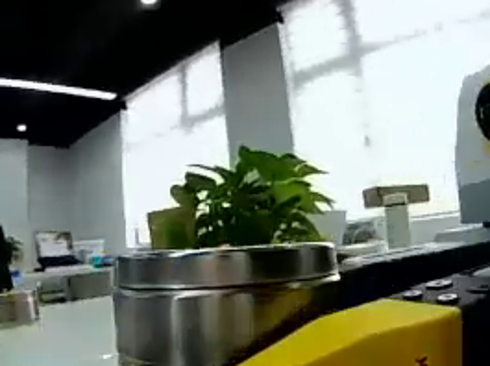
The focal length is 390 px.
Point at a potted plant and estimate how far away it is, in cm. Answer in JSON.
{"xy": [263, 200], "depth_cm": 88.3}
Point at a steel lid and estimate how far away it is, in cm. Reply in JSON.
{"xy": [263, 265], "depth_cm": 8.0}
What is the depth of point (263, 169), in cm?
93.4
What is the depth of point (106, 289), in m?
3.12
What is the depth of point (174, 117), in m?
3.73
